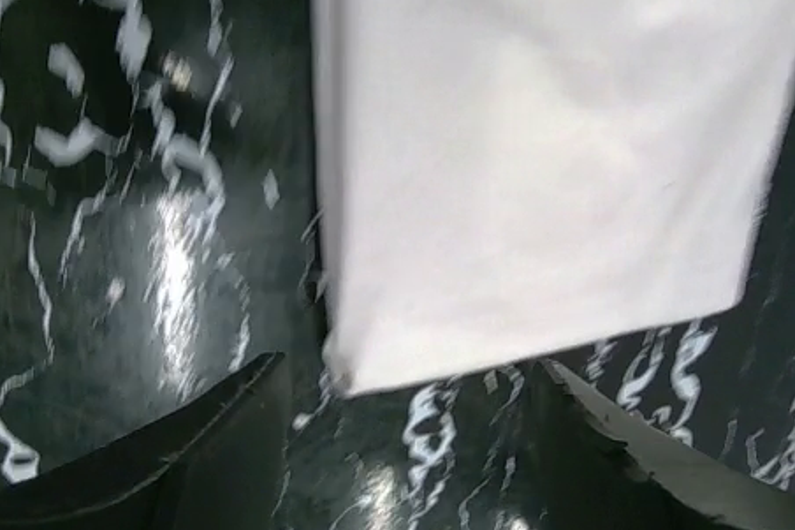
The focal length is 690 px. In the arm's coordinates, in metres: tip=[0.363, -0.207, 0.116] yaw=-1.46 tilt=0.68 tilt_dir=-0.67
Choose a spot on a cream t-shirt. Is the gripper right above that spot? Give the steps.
Cream t-shirt: at (556, 106)
Spot straight below the gripper: (257, 235)
Offset right in the image ≈ 0.108 m
Offset up in the image ≈ 0.039 m
Image right, in the arm's axes = (cos(yaw), sin(yaw)) = (cos(-1.46), sin(-1.46)) = (0.111, -0.994)
Image up, in the arm's axes = (-sin(yaw), cos(yaw)) = (0.994, 0.111)
Move = offset right × image right + offset up × image up = 0.108 × (0.111, -0.994) + 0.039 × (0.994, 0.111) = (0.051, -0.103) m
Goal = tip + move = (0.363, -0.207) + (0.051, -0.103) = (0.414, -0.310) m
Length of the move = √(0.051² + (-0.103)²) = 0.115 m
Lined up (within 0.02 m)? 0.115 ≥ 0.02, so no
